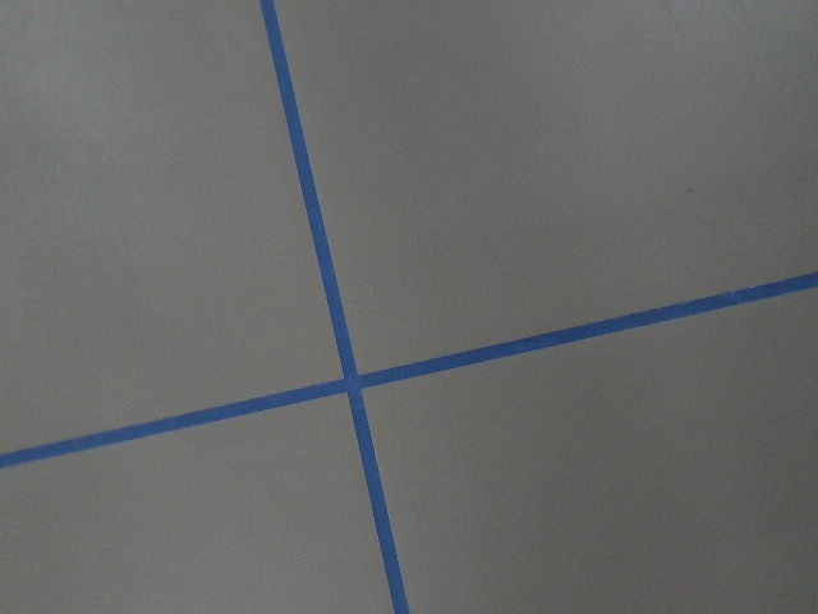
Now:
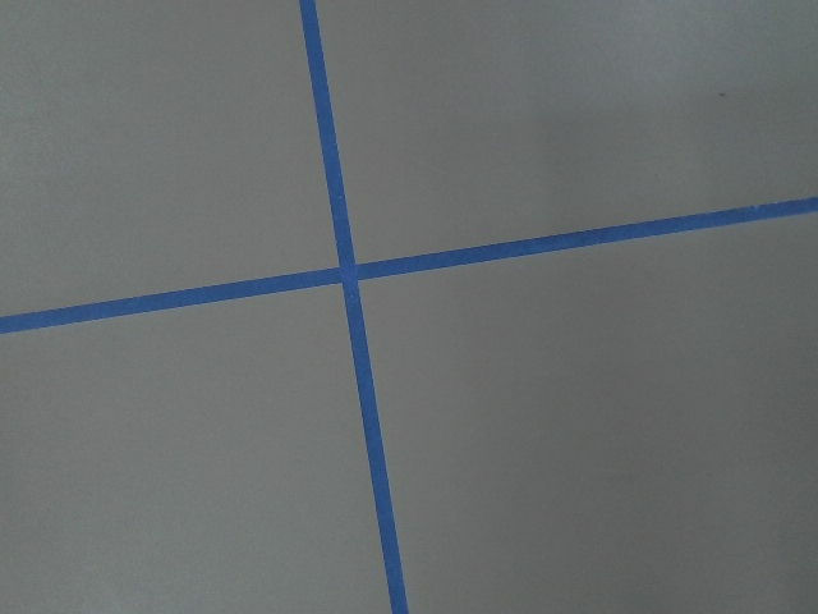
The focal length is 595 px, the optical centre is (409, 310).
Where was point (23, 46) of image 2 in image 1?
[66, 208]
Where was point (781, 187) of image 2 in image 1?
[756, 271]
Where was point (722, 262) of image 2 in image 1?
[703, 348]
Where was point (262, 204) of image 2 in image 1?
[273, 327]
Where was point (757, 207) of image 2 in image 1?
[733, 293]
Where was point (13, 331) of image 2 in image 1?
[72, 453]
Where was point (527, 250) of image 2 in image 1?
[513, 350]
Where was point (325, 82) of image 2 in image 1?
[321, 215]
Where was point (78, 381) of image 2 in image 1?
[128, 493]
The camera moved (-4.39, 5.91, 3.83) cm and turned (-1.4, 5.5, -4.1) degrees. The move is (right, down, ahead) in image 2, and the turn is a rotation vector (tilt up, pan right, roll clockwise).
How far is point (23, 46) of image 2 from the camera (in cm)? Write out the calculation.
Same point in image 1: (66, 208)
Lens distortion: small
With the camera's turn undone = (66, 208) rotated by (1.4, -5.5, 4.1) degrees = (-7, 158)
Disparity in y = 158 − 46 = 112 px
Pixels from centre = 158 − 310 = -152 px
Depth = (focal length × move down − pixels from centre × move ahead) ÷ disparity = (595 × 5.91 − (-152) × 3.83) ÷ 112 = (3516.45 − (-582.16)) ÷ 112 = 4098.61 ÷ 112 = 36.6 cm
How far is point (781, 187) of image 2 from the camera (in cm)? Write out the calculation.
Same point in image 1: (756, 271)
Lens distortion: small
With the camera's turn undone = (756, 271) rotated by (1.4, -5.5, 4.1) degrees = (686, 280)
Disparity in x = 686 − 781 = -95 px
Pixels from centre = 686 − 409 = 277 px
Depth = (focal length × move right − pixels from centre × move ahead) ÷ disparity = (595 × (-4.39) − 277 × 3.83) ÷ (-95) = (-2612.05 − 1060.91) ÷ (-95) = -3672.96 ÷ (-95) = 38.7 cm
